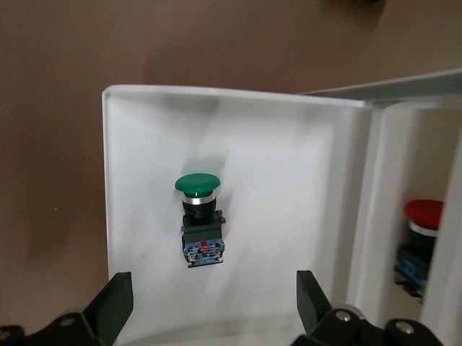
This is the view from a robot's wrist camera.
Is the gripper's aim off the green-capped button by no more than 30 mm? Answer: Nope
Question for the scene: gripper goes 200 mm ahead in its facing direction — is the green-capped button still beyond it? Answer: Nope
